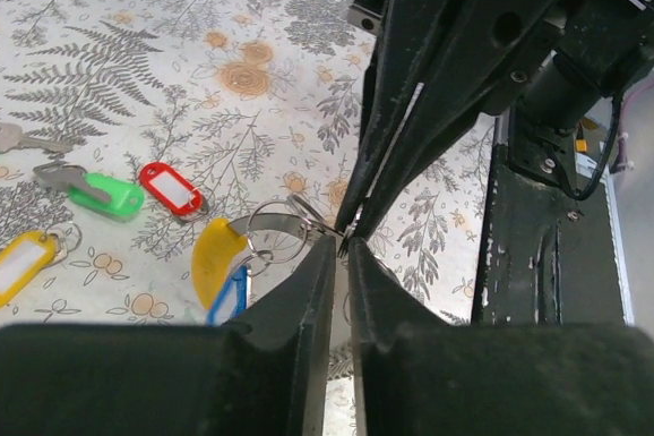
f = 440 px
When swapping the red-tagged key at pixel (160, 179) and the yellow tag at pixel (32, 250), which object travels toward the left of the frame: the red-tagged key at pixel (160, 179) or the yellow tag at pixel (32, 250)? the red-tagged key
Told to pick the object farther left in the photo, which should the robot choose: the yellow tag at pixel (32, 250) or the red-tagged key at pixel (160, 179)? the yellow tag
If you crop this photo from the top edge downward, is the yellow tag at pixel (32, 250) the last of the two to be cut away, compared with the red-tagged key at pixel (160, 179)? yes
